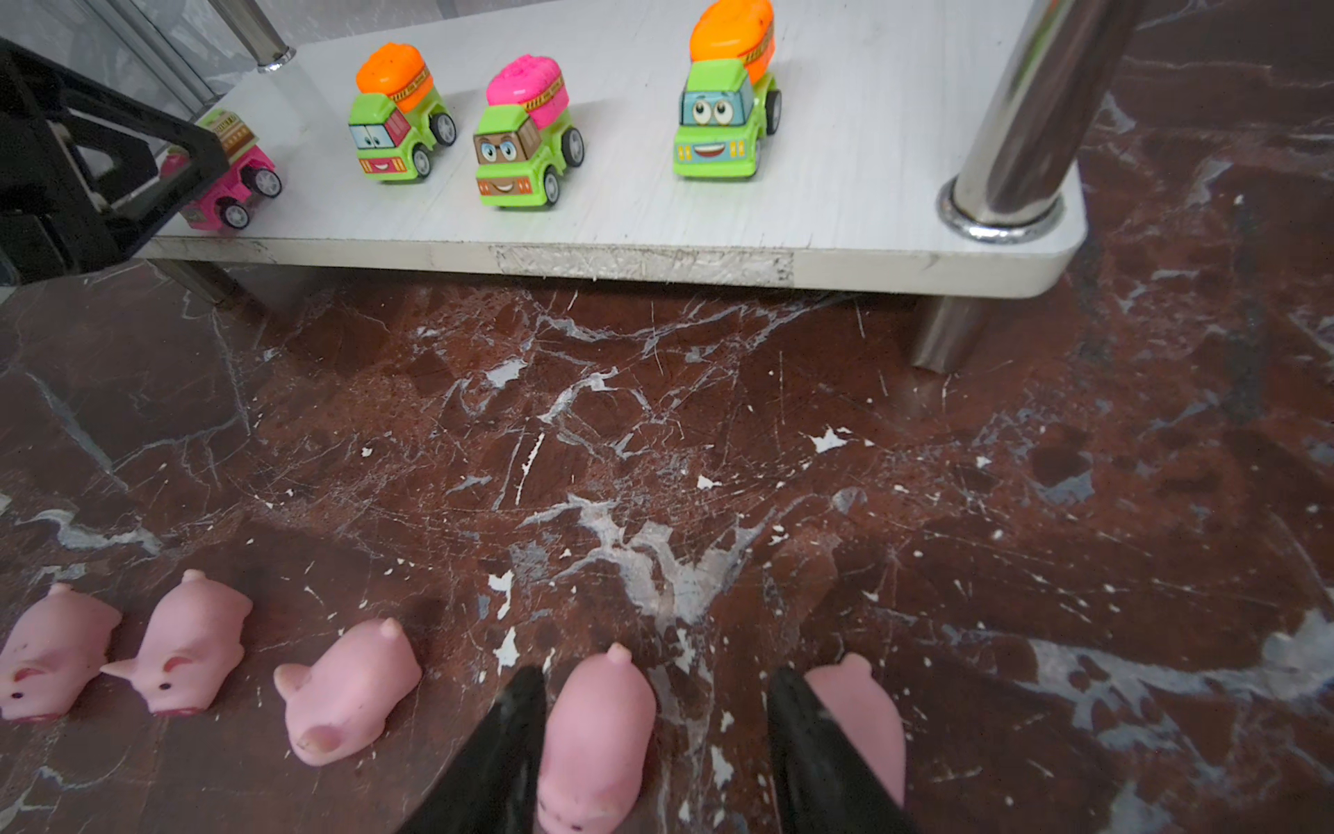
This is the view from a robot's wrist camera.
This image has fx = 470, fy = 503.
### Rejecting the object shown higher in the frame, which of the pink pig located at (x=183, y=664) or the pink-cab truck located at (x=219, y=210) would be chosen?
the pink pig

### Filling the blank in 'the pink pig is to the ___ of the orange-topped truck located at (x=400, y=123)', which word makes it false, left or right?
right

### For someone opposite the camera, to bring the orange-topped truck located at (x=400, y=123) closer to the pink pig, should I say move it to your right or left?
right

